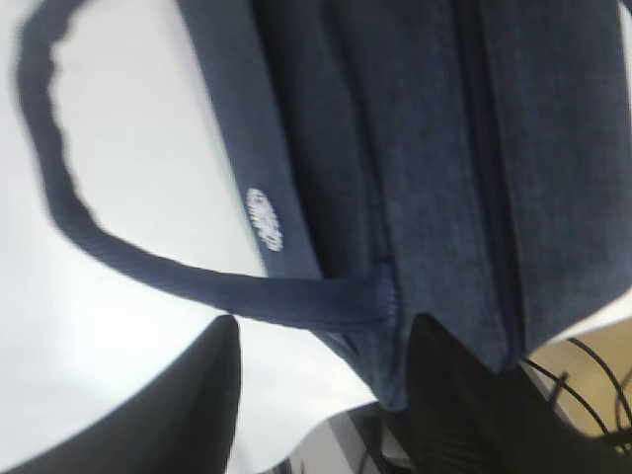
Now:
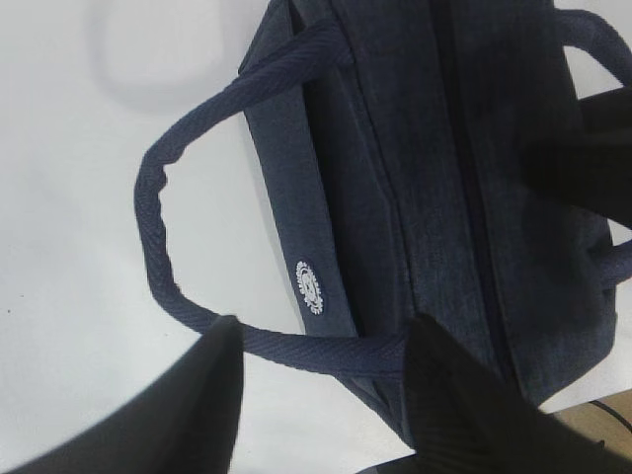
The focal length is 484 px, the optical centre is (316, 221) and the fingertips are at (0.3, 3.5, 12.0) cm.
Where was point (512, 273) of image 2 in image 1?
[537, 198]
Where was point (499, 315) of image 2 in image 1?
[512, 252]
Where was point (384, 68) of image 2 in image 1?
out of view
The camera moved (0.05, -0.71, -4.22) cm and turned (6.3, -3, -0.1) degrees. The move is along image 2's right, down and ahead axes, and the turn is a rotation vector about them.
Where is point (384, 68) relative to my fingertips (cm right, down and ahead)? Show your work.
Same point in image 1: out of view, so can't triangulate
Depth by eye ≈ 15.8 cm
Right of the camera = (x - centre x) · depth / focal length = (384 - 316) · 15.8 / 484 = 2.2 cm
Down from the camera = (y - centre y) · depth / focal length = (68 - 221) · 15.8 / 484 = -5.0 cm
Offset = (right, down, depth) - fingertips = (2.2, -5.0, 15.8) - (0.3, 3.5, 12.0) = (1.9, -8.5, 3.8) cm
Is that point where the fingertips would close? no
